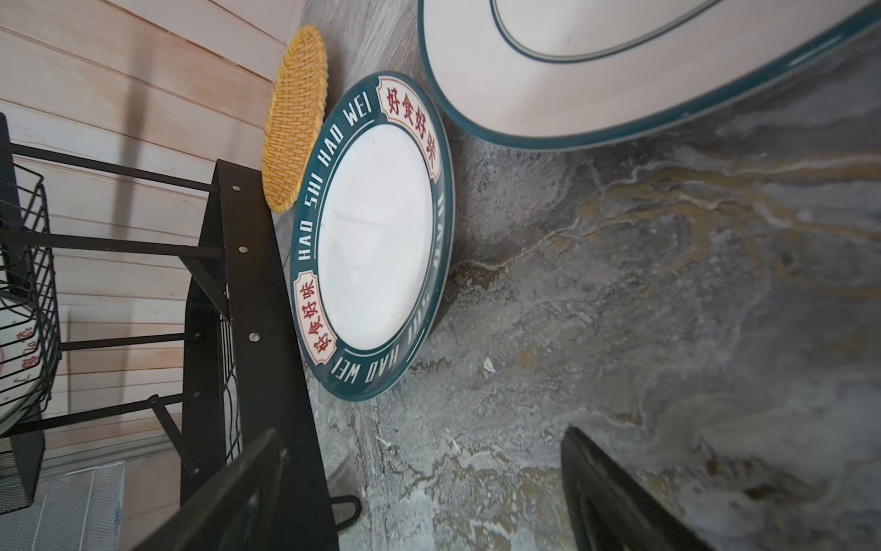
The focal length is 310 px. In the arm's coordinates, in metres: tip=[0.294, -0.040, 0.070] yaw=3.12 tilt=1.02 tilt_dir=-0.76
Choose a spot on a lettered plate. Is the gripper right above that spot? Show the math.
Lettered plate: pixel (376, 239)
Spot straight below the gripper: (415, 446)
Gap right in the picture ≈ -0.109 m
Gap up in the picture ≈ 0.090 m
Picture right, in the arm's axes = (cos(yaw), sin(yaw)) = (cos(3.12), sin(3.12)) = (-1.000, 0.022)
Picture up, in the arm's axes = (-sin(yaw), cos(yaw)) = (-0.022, -1.000)
Move = gap right * picture right + gap up * picture up = -0.109 * (-1.000, 0.022) + 0.090 * (-0.022, -1.000) = (0.107, -0.092) m
Goal = tip + move = (0.294, -0.040) + (0.107, -0.092) = (0.401, -0.132) m
Length of the move = sqrt(0.107^2 + (-0.092)^2) = 0.141 m
Lined up (within 0.02 m)? 0.141 >= 0.02, so no
